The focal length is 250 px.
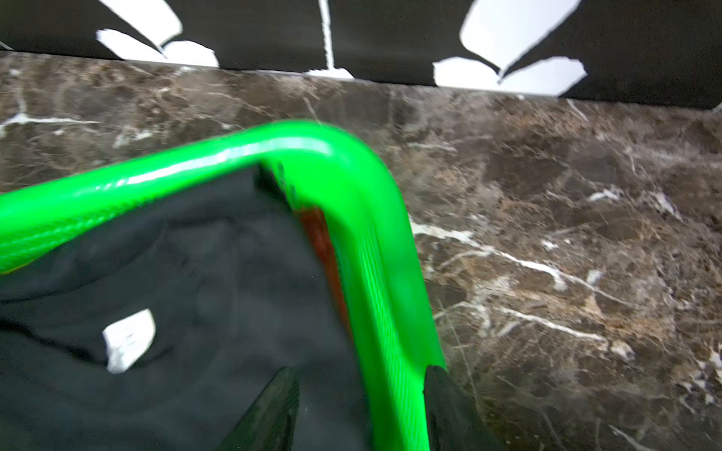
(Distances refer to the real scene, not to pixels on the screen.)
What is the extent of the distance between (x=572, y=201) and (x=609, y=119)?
92 millimetres

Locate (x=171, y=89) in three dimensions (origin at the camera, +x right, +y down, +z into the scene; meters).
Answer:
(-0.217, -0.154, 0.295)

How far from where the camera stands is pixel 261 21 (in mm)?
241

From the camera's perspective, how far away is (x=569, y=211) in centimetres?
23.2

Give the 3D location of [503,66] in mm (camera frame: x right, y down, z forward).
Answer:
(141, -148, 244)

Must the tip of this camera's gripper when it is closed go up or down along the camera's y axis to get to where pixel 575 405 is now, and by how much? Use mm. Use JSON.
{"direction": "down", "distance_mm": 78}

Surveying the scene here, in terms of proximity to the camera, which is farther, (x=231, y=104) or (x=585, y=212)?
(x=231, y=104)

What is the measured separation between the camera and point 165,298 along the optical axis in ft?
0.616

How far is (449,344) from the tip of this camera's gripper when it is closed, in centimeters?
14.9

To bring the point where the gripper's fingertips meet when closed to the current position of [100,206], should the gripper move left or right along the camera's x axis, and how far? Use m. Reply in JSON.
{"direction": "left", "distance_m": 0.172}

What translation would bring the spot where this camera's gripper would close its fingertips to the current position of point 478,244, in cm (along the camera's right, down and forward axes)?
(11.0, -3.8, 13.6)

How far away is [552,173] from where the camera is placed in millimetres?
240

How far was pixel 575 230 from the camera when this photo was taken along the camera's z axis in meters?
0.228

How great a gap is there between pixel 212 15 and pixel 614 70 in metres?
0.380

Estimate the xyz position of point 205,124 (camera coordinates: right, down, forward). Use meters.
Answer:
(-0.170, -0.111, 0.282)

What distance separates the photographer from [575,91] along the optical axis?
254 mm

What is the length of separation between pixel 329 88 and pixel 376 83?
51mm

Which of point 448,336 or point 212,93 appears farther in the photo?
point 212,93

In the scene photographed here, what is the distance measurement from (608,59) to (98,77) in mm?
544

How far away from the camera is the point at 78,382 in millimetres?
183

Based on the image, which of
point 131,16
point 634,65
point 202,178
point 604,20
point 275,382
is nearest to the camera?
point 275,382

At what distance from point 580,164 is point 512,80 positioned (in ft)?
0.331

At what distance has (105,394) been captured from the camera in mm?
182

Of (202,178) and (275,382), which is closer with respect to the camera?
(275,382)

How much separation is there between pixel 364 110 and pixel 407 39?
0.230 feet

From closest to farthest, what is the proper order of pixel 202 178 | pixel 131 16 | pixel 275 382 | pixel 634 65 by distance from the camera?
pixel 275 382 → pixel 202 178 → pixel 634 65 → pixel 131 16

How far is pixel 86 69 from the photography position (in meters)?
0.312
